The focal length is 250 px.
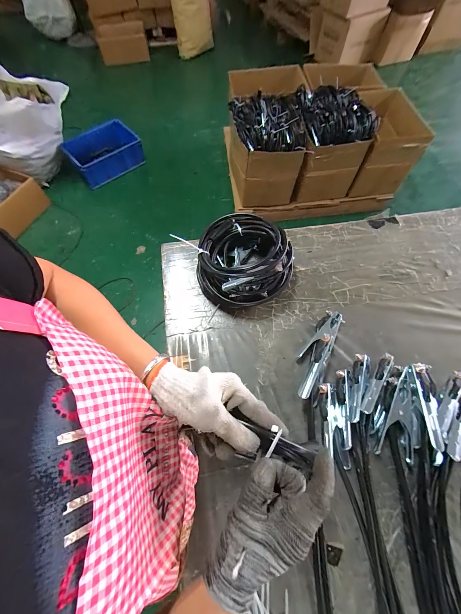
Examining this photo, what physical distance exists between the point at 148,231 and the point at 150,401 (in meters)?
1.548

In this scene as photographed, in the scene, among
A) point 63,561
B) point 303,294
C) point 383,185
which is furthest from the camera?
point 383,185

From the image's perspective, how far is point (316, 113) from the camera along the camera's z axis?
1.144 m

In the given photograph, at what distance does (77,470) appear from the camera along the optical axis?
17.3cm

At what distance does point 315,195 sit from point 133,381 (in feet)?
4.905

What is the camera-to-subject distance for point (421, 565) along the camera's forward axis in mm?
371

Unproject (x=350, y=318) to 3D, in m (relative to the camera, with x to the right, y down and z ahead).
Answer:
(0.260, 0.025, 0.540)

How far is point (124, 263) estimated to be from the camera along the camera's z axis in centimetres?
154.3

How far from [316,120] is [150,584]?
58.57 inches

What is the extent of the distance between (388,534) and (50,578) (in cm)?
47.4

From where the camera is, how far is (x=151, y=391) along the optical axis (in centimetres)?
26.4

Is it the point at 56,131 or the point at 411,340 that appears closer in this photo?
the point at 411,340

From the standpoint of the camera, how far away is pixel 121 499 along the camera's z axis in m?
0.190

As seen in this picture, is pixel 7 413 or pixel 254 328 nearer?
pixel 7 413

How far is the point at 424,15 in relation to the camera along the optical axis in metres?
1.622

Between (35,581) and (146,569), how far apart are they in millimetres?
102

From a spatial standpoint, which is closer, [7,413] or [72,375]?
[7,413]

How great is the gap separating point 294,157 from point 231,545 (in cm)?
138.6

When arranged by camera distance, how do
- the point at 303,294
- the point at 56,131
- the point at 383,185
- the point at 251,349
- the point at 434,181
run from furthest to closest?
the point at 56,131 → the point at 434,181 → the point at 383,185 → the point at 303,294 → the point at 251,349

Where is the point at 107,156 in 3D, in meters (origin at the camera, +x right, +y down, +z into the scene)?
(-0.895, -1.094, 1.809)

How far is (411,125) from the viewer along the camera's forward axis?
132.9cm

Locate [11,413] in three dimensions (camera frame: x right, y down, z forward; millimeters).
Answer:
(-135, 65, 153)

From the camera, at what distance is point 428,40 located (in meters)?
1.793
